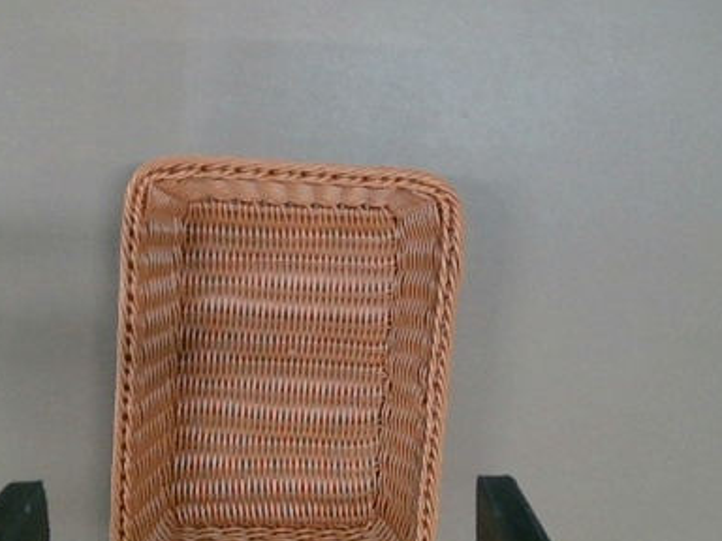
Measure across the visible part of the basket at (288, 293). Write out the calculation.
True size: about 24.2 cm
Opposite edges: (118, 377), (445, 391)
Size in pixels = sqrt((445 - 118)^2 + (391 - 377)^2) = 327 px
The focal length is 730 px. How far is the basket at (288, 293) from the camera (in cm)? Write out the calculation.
Depth = focal length * true size / size in pixels = 730 * 24.2 / 327 = 54.0 cm
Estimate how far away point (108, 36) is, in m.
0.565
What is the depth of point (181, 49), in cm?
56.7
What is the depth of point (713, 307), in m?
0.597
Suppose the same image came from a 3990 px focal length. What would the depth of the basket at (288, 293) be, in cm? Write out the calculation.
Depth = focal length * true size / size in pixels = 3990 * 24.2 / 327 = 295.3 cm
